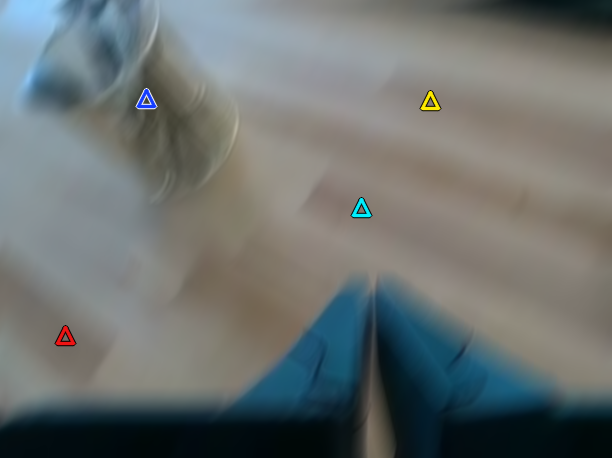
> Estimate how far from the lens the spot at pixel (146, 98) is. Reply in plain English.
About 27.3 cm.
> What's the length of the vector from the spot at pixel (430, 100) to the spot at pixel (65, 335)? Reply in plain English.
Best guess: 28.9 cm.
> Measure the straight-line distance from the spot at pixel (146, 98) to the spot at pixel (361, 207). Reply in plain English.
Looks like 14.1 cm.
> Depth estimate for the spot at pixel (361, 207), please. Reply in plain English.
Somewhere near 29.0 cm.
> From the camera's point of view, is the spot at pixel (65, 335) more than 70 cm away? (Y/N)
N
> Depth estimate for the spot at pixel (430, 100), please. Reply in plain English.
Somewhere near 30.4 cm.
